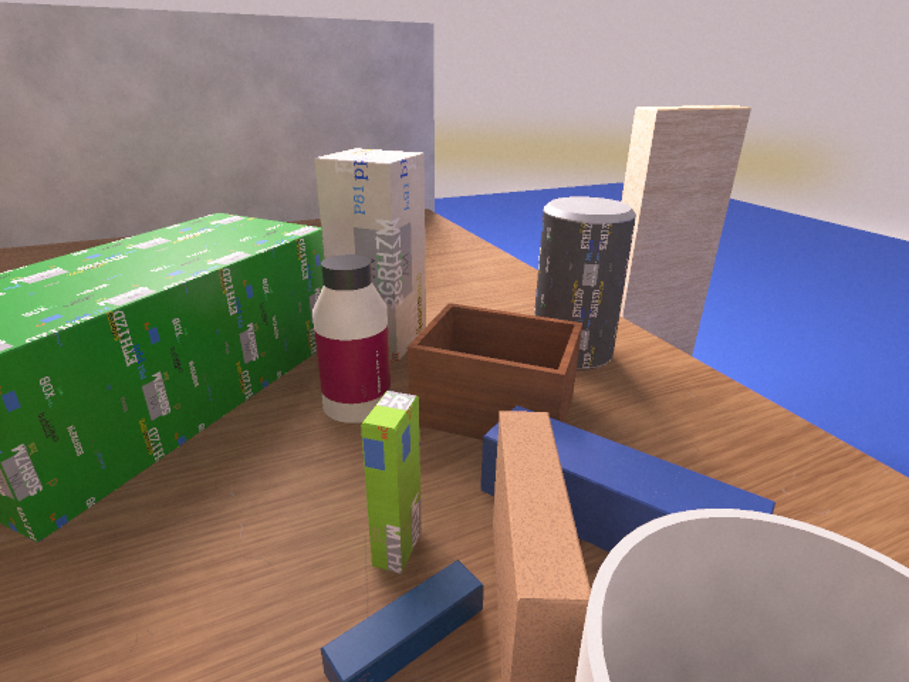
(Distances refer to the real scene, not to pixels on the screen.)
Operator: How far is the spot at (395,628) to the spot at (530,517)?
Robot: Approx. 7 centimetres.
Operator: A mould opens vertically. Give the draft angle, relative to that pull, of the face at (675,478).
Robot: Approx. 90 deg.
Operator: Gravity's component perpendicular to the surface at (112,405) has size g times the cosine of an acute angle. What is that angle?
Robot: Approx. 90 deg.
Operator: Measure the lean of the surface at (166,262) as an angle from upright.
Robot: Approx. 90 deg.
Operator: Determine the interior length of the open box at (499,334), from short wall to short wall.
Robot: Approx. 9 centimetres.
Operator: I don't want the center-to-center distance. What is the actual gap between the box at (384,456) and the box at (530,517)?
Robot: Approx. 4 centimetres.
